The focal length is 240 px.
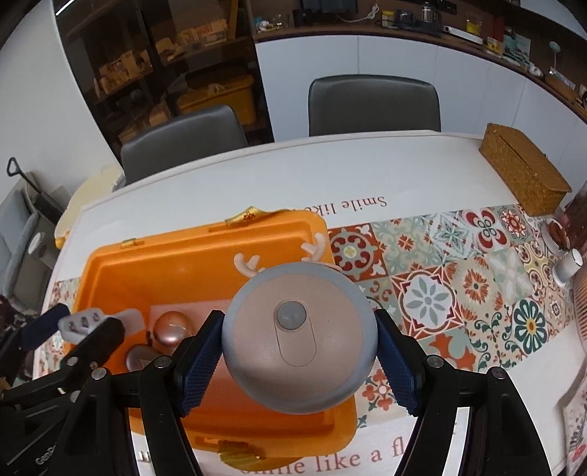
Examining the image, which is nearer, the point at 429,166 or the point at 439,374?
the point at 439,374

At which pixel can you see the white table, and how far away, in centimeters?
(256, 177), 49.2 centimeters

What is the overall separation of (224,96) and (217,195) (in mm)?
744

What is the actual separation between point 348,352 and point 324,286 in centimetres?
2.9

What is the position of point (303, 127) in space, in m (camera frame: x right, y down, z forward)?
(0.040, -0.487, 0.980)

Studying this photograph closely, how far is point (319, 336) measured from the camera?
86 millimetres

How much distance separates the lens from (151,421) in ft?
0.13

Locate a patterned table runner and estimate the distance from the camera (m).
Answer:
[451, 286], 0.292 m

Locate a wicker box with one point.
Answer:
(525,169)

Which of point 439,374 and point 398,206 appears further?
point 398,206

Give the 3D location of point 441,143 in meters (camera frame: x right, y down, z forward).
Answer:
(0.387, -0.256, 0.514)

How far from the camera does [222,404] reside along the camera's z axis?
0.23m

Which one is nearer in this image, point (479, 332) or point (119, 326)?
point (119, 326)

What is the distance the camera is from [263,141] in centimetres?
111.7

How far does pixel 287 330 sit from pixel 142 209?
21.90 inches

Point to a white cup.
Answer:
(568, 265)

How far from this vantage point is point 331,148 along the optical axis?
524 mm

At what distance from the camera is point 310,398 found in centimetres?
7.8

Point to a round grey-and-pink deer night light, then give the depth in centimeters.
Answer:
(299,333), 8.5 centimeters

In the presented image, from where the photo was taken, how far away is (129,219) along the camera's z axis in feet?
1.59

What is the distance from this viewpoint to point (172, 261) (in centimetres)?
23.5

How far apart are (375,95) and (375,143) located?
0.15m
